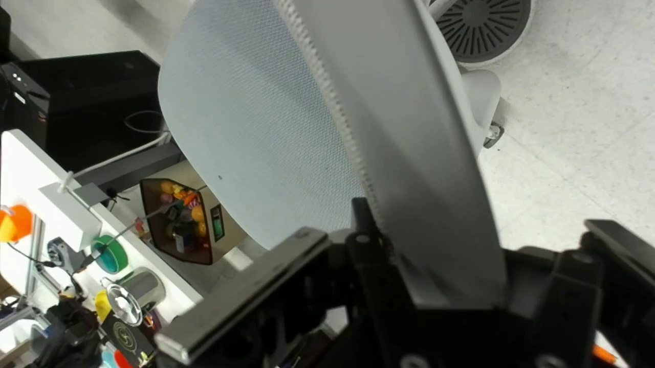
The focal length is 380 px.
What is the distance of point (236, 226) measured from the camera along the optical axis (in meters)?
1.295

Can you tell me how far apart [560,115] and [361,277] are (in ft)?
3.283

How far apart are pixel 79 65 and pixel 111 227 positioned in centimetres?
69.2

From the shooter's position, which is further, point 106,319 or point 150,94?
point 150,94

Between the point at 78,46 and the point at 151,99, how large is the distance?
563mm

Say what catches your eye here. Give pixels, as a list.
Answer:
- seat (255, 117)

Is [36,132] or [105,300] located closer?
[105,300]

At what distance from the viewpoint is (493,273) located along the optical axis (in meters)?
0.121

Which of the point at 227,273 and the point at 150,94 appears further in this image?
the point at 150,94

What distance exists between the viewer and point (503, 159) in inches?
39.44

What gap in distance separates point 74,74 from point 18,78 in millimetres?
141

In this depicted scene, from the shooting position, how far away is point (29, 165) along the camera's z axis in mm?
842

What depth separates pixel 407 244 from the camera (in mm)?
129

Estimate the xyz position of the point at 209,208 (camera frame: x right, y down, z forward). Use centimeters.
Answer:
(-36.9, 7.9, 118.2)

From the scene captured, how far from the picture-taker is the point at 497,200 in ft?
3.434

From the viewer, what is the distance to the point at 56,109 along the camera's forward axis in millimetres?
1051

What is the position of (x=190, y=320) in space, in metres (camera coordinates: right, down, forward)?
(-0.032, 0.032, 0.089)

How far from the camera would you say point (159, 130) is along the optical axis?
143.2cm
